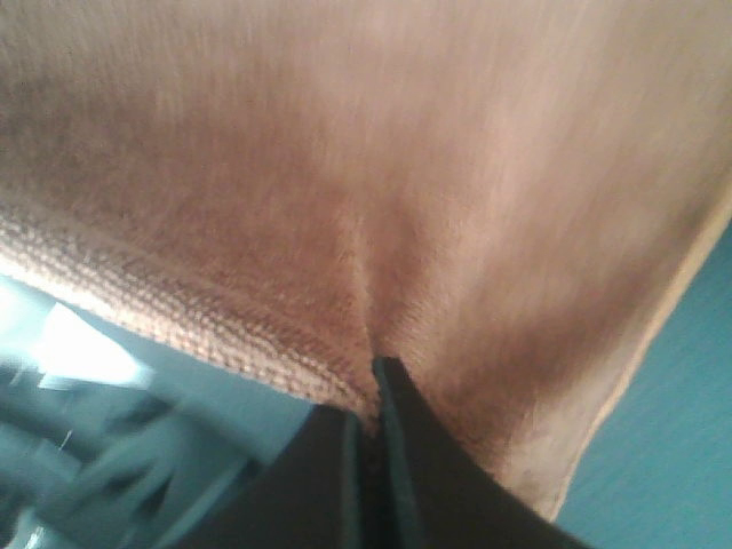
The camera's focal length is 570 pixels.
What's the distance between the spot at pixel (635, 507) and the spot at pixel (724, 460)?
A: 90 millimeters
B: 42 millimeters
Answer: B: 42 millimeters
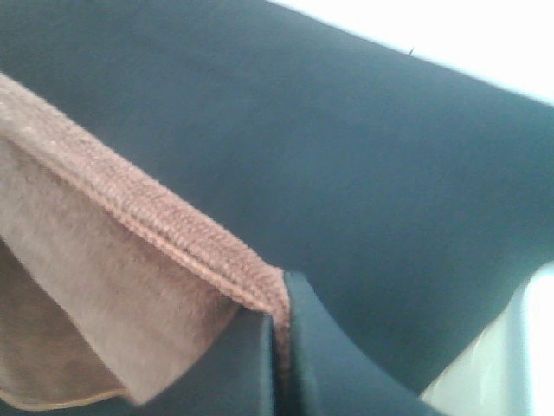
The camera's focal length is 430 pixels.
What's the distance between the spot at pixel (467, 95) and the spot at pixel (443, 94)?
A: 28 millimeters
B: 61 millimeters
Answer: A: 28 millimeters
